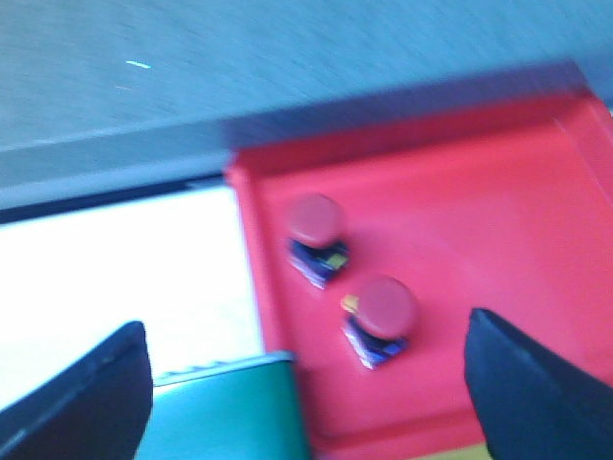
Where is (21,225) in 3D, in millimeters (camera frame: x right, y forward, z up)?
(-244, 419, 4)

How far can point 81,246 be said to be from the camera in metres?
0.408

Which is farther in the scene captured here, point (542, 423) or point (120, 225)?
point (120, 225)

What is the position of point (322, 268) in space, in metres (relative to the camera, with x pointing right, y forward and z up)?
(0.012, 0.354, -0.028)

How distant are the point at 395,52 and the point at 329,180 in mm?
119

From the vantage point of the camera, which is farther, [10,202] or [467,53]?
[10,202]

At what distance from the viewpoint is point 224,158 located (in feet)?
1.282

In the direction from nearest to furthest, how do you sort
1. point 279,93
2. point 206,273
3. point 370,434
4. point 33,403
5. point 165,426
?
1. point 33,403
2. point 165,426
3. point 370,434
4. point 279,93
5. point 206,273

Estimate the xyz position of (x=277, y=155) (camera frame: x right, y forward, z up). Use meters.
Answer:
(-0.024, 0.400, 0.062)

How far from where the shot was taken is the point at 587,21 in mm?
386

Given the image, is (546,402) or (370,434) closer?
(546,402)

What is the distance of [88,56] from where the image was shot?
382mm

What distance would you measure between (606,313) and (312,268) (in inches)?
8.90

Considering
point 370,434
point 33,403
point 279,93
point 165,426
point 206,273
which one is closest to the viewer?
point 33,403

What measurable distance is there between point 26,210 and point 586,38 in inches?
19.03

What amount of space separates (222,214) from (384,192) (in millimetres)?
143

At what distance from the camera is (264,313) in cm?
34.4

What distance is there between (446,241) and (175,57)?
0.263m

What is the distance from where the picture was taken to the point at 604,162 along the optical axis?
41.6cm

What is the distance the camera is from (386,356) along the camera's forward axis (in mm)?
336

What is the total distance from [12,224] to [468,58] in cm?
40.0

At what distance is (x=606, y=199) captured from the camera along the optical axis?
41.8 centimetres

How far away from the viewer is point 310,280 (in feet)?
1.256
